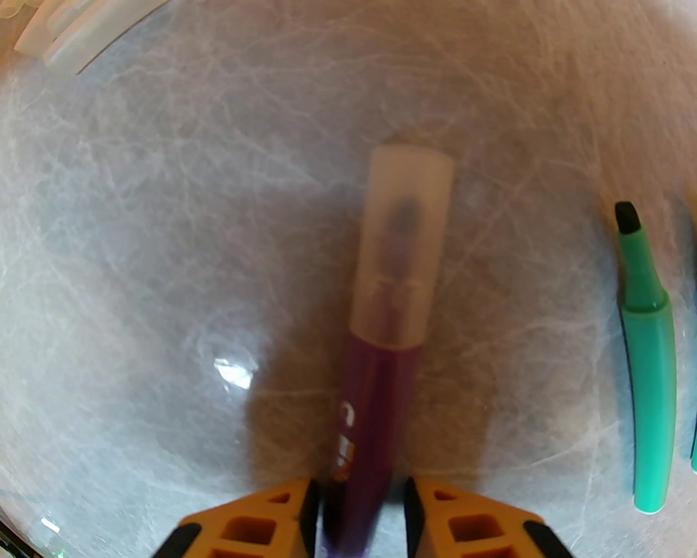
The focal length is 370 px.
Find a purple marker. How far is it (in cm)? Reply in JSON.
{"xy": [407, 202], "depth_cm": 7.1}
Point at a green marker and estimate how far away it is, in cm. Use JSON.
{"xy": [647, 313], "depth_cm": 6.7}
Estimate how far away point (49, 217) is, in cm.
7.4
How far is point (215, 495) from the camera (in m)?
0.094
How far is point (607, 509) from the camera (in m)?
0.099
